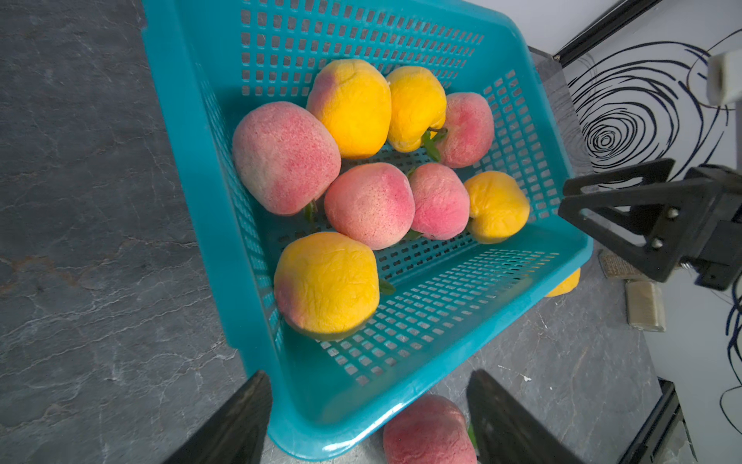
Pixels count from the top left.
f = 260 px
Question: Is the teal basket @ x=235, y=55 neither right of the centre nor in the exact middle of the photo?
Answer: yes

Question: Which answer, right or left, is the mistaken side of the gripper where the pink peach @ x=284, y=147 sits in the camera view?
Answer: right

